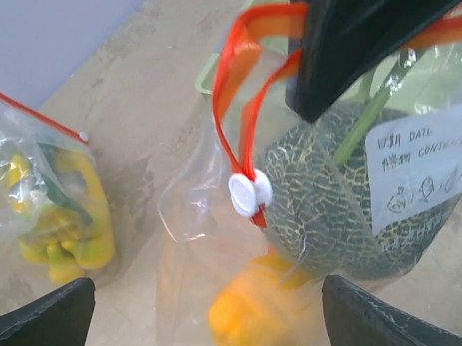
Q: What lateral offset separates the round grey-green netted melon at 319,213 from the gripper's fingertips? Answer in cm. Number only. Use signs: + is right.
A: 5.4
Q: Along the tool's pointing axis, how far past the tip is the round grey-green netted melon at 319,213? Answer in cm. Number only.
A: 5.1
